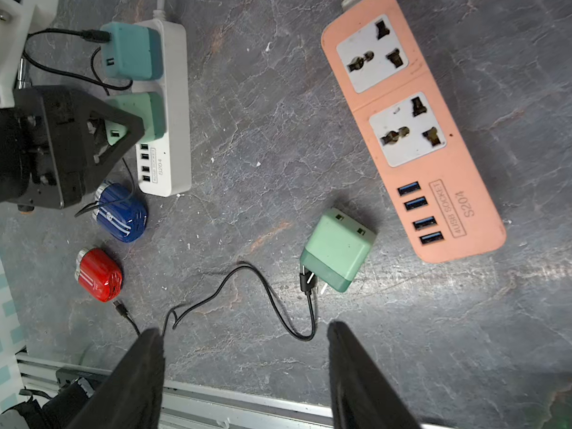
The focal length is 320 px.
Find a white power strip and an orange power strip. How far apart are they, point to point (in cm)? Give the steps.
White power strip: at (165, 155), depth ≈ 32.7 cm
Orange power strip: at (425, 165), depth ≈ 19.6 cm
Difference across the image ≈ 19.1 cm
Depth difference = 32.7 - 19.6 = 13.1 cm
Distance = sqrt(difference across the image^2 + depth difference^2) = sqrt(19.1^2 + 13.1^2) = 23.2 cm
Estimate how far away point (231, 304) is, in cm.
34.0
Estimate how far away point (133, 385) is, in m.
0.07
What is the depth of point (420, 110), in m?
0.20
